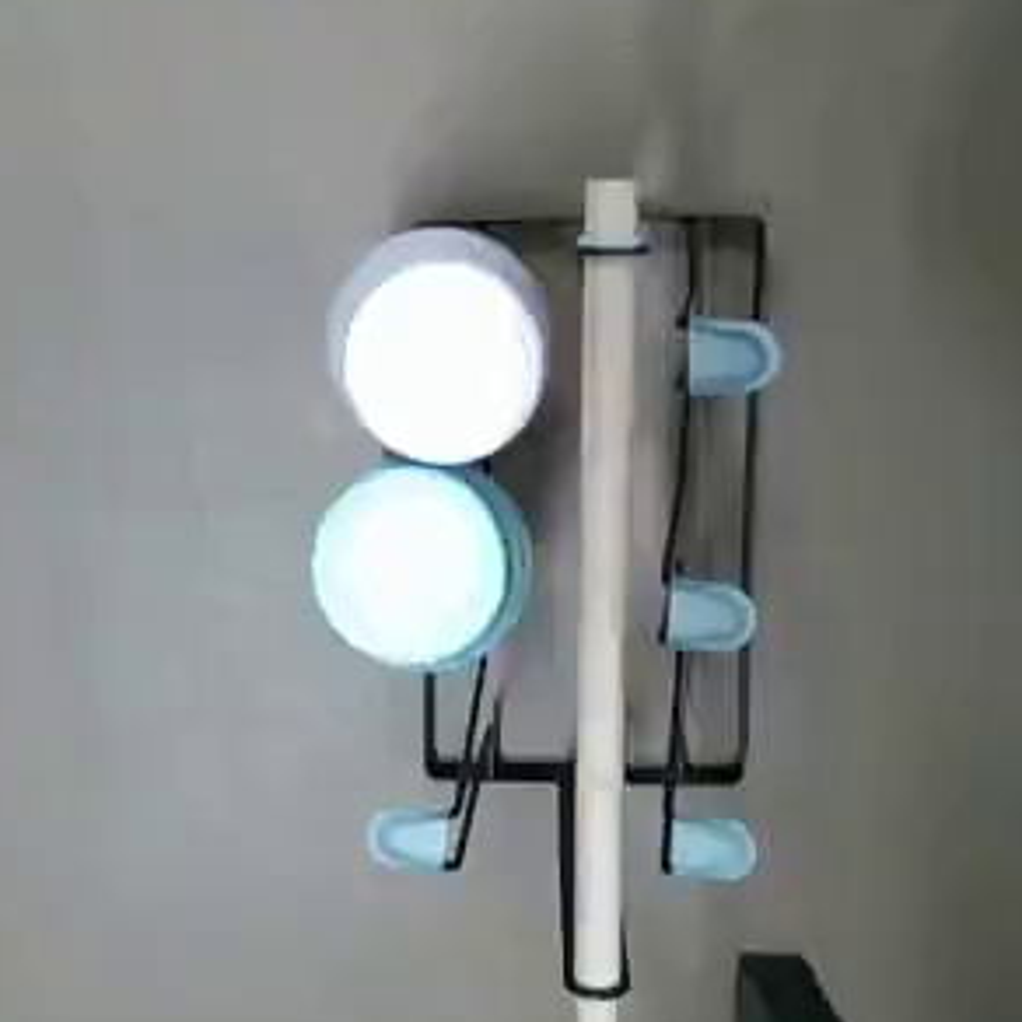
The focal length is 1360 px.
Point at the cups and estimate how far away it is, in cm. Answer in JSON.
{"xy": [418, 572], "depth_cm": 39.3}
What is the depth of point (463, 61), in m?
0.513
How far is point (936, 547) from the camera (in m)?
0.541
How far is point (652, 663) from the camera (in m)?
0.560
